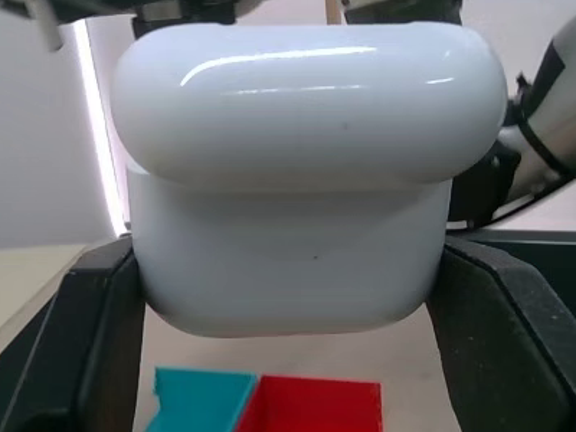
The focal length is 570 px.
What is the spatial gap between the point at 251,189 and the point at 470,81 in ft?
0.103

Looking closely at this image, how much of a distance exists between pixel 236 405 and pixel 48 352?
1.010 ft

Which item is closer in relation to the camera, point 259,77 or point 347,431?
point 259,77

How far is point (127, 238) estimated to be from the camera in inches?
3.86

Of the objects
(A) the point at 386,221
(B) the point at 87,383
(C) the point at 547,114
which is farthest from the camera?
(C) the point at 547,114

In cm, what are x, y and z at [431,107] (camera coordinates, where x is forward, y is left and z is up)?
(7.2, -1.8, 1.4)

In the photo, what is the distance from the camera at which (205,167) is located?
73 millimetres

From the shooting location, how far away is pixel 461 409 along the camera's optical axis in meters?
0.085

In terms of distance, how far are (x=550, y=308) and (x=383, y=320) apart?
0.027m

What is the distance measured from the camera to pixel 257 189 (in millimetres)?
79

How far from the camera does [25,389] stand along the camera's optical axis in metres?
0.059

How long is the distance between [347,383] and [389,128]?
0.945 ft

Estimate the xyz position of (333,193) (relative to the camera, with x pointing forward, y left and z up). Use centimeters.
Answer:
(8.4, -0.6, 0.3)

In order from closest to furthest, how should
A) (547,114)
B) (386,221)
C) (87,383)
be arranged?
(87,383) → (386,221) → (547,114)

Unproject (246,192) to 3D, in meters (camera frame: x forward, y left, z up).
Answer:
(0.080, 0.006, 0.003)

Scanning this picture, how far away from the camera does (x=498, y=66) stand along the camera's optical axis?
78 millimetres

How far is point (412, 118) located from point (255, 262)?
0.032m

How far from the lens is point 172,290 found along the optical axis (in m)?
0.089

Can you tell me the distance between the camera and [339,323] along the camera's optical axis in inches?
3.64

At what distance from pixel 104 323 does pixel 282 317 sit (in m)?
0.031

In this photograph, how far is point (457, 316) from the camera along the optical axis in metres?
0.087

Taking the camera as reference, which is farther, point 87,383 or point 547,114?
point 547,114
